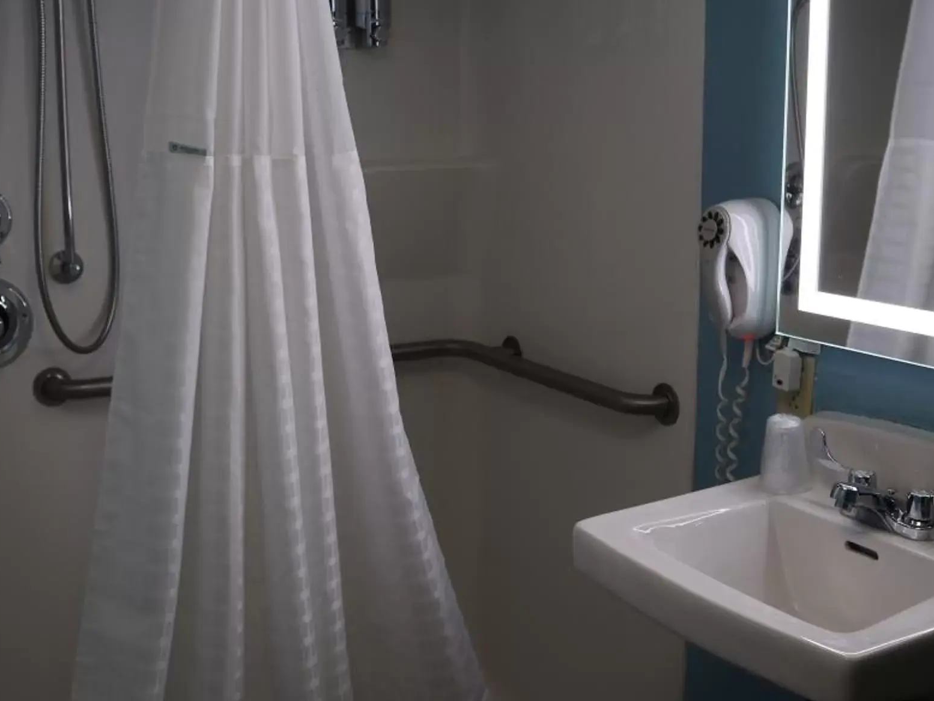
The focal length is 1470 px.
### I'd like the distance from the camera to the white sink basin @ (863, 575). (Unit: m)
around 1.810 m

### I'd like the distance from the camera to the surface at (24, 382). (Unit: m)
around 2.433 m

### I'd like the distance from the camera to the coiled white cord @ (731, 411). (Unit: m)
around 2.144 m

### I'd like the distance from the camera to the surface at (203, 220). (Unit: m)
around 1.914 m

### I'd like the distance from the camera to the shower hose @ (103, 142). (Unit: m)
around 2.367 m

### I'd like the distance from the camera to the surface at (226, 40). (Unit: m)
around 1.916 m

